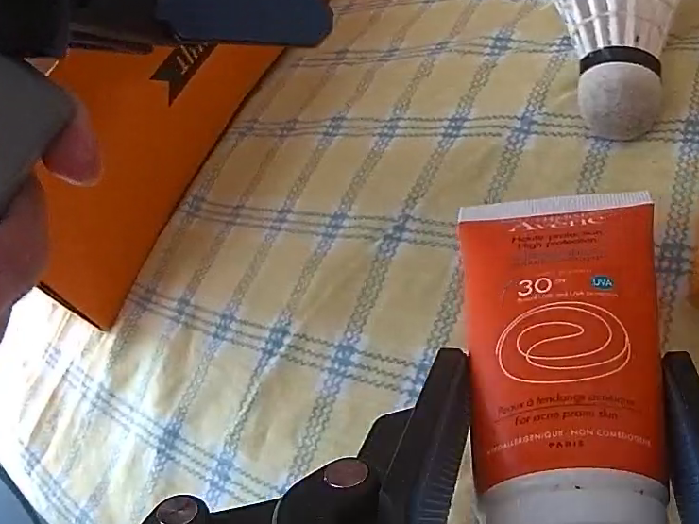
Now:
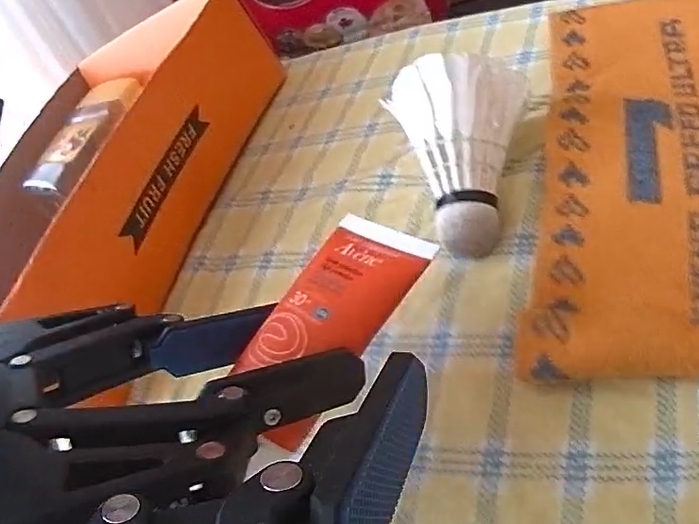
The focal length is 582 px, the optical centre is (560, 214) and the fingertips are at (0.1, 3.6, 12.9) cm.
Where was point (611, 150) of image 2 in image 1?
out of view
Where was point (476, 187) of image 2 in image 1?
[640, 47]
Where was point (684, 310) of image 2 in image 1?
out of view
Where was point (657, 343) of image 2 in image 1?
out of view
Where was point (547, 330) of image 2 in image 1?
out of view
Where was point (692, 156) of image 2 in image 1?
out of view
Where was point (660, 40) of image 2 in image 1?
out of view
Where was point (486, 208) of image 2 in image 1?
[652, 76]
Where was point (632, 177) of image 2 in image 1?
out of view
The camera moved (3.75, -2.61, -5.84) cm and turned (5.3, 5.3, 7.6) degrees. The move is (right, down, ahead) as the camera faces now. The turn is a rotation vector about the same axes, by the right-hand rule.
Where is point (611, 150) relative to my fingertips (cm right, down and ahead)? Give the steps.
In image 1: out of view, so can't triangulate
Estimated depth ≈ 25.1 cm
Right of the camera = (x − centre x) × depth / focal length = (611 − 560) × 25.1 / 582 = 2.2 cm
Down from the camera = (y − centre y) × depth / focal length = (150 − 214) × 25.1 / 582 = -2.8 cm
From the fingertips = (right, down, depth) − fingertips = (2.2, -2.8, 25.1) − (0.1, 3.6, 12.9) = (2.1, -6.4, 12.2) cm
Between the fingers? no
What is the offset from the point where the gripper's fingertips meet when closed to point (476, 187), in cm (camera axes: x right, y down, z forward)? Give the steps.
In image 1: (640, 47)
Lens distortion: small
With the camera's turn undone = (640, 47) rotated by (-5.3, -5.3, -7.6) degrees = (566, 99)
Shift in x = 566 − 476 = 90 px
Pixels from centre = 566 − 560 = 6 px
Depth = (focal length × move right − pixels from centre × move ahead) / shift = (582 × 3.75 − 6 × (-5.84)) / 90 = (2182.5 − (-35.04)) / 90 = 2217.54 / 90 = 24.6 cm
Right of the camera = (x − centre x) × depth / focal length = (476 − 560) × 24.6 / 582 = -3.6 cm
Down from the camera = (y − centre y) × depth / focal length = (187 − 214) × 24.6 / 582 = -1.1 cm
From the fingertips = (right, down, depth) − fingertips = (-3.6, -1.1, 24.6) − (0.1, 3.6, 12.9) = (-3.7, -4.7, 11.7) cm
Between the fingers? no
